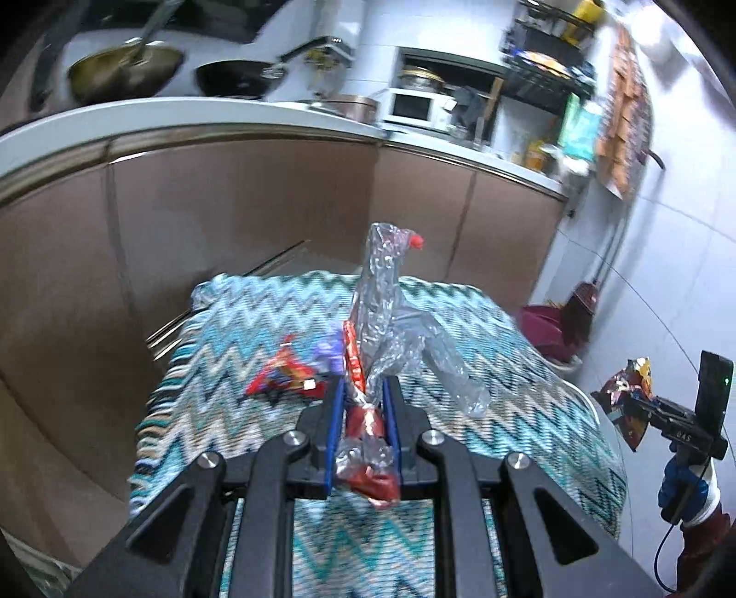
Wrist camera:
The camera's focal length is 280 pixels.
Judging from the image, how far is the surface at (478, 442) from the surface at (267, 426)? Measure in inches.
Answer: 9.6in.
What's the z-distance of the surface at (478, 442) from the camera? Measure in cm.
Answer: 29.4cm.
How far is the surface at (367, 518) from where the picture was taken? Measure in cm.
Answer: 20.8cm.
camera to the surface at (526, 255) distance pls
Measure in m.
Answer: 1.152m.
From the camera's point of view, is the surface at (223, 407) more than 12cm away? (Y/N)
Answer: Y.
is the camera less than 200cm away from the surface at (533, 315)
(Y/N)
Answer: Y.
